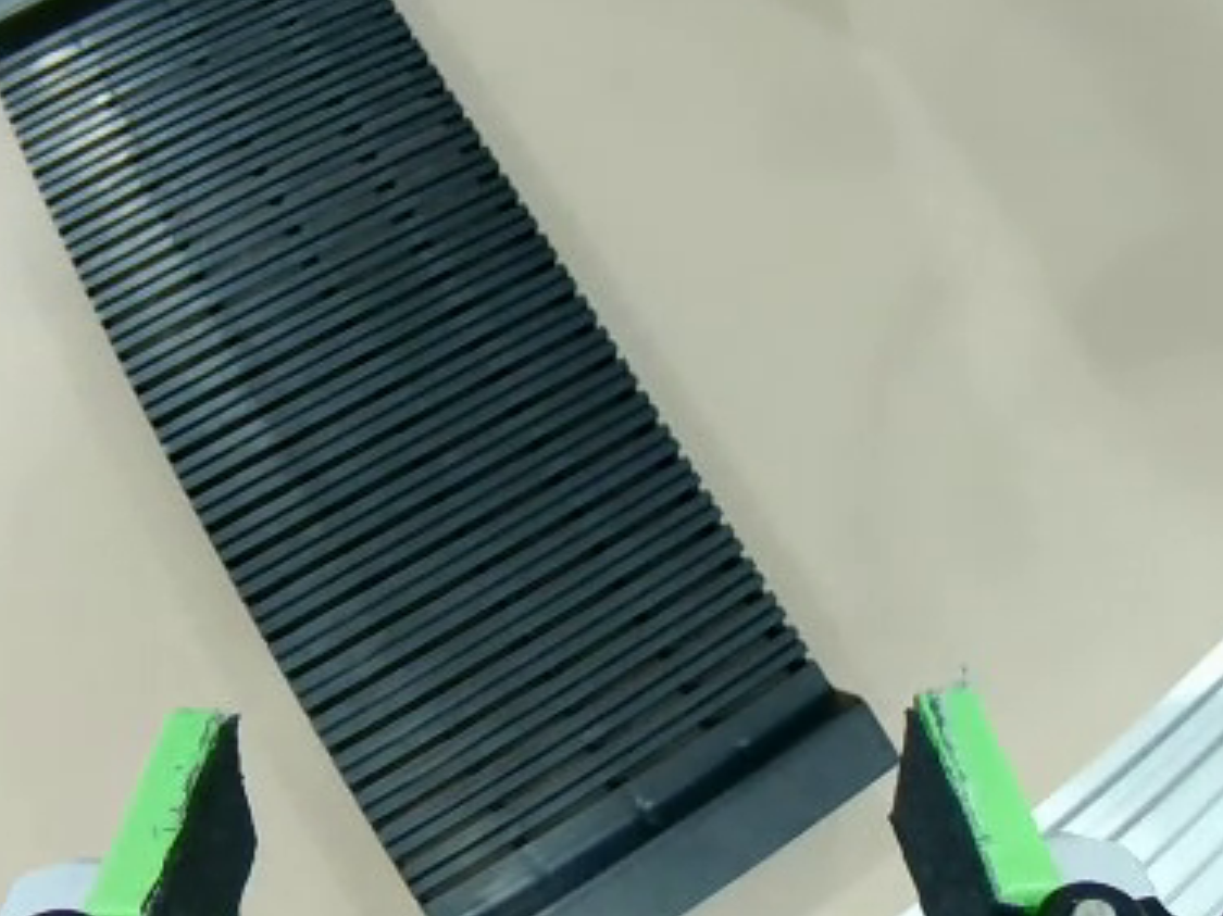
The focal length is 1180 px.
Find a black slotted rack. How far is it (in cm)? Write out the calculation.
Position in the image: (562, 692)
Endpoints: (203, 526), (576, 293)
Size in the image = √((576 - 203)² + (526 - 293)²) = 440 px
Real size ≈ 17.6 cm
Distance from the camera = focal length × real size / size in the image = 1180 × 17.6 / 440 = 47.2 cm
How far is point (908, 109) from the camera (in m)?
0.566
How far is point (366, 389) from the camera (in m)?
0.457
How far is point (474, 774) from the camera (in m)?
0.418
